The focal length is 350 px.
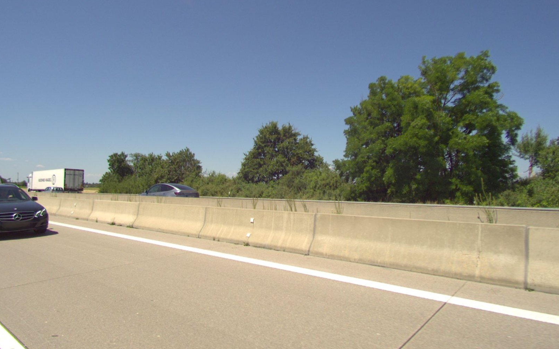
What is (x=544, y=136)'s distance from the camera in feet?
107

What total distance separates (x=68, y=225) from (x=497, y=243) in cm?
1296

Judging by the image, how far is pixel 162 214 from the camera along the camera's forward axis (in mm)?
10605

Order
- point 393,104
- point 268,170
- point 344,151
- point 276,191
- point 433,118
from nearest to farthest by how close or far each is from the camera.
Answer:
point 433,118
point 393,104
point 344,151
point 276,191
point 268,170

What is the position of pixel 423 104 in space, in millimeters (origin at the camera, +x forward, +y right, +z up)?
(27831, 11065, 5231)

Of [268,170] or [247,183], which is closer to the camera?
[268,170]

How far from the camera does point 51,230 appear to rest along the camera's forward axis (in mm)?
10747

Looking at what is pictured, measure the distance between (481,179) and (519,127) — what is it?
16.9ft

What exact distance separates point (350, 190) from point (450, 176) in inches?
338

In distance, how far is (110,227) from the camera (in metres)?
11.5

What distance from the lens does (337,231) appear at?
6950 millimetres

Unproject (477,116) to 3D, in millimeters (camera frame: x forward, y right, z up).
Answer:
(27793, 15053, 4298)

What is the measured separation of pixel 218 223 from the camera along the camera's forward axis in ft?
29.6

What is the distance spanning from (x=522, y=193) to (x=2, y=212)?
31.9 meters

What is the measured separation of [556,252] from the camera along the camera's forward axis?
16.2 feet

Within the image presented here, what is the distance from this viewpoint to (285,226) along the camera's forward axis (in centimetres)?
770

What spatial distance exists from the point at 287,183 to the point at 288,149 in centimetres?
650

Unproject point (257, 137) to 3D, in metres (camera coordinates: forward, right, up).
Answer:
(50.37, -3.22, 5.21)

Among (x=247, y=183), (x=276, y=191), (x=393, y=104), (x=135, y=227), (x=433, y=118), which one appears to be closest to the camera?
(x=135, y=227)

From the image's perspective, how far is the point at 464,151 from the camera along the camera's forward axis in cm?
2779

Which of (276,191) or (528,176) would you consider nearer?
(528,176)

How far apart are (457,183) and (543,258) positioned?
26.2 meters

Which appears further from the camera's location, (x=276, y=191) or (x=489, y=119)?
(x=276, y=191)
